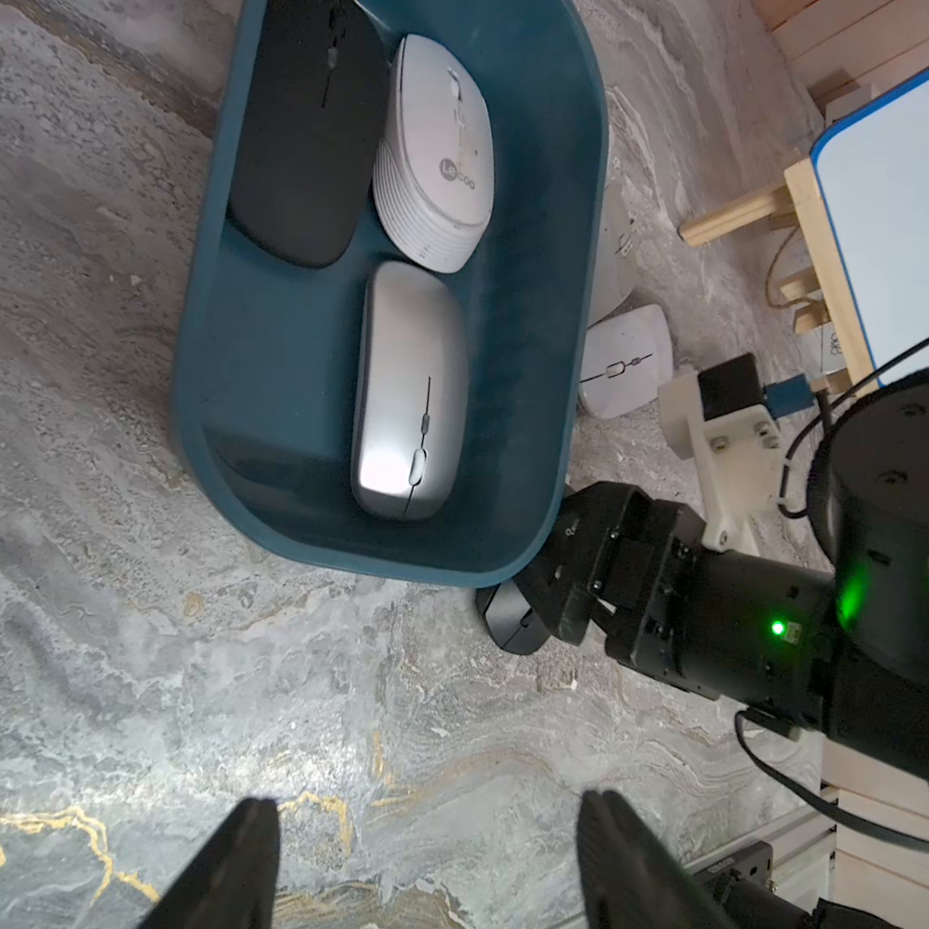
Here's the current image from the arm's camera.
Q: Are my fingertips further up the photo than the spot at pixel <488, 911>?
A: Yes.
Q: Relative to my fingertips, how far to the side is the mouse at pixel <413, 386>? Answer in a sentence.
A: I need to move sideways to line up with the mouse at pixel <413, 386>, and the move is 0.7 centimeters left.
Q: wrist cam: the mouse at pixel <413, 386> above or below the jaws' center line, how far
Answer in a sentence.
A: The TCP, moving up or down in the tool frame to center on the mouse at pixel <413, 386>, needs to go 2.2 centimeters up.
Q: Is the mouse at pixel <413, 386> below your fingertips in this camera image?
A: No.
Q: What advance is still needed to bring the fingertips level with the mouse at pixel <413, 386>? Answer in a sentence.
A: Counting only the direction the gripper points, the mouse at pixel <413, 386> is ahead of the jaw tips by 17.1 centimeters.
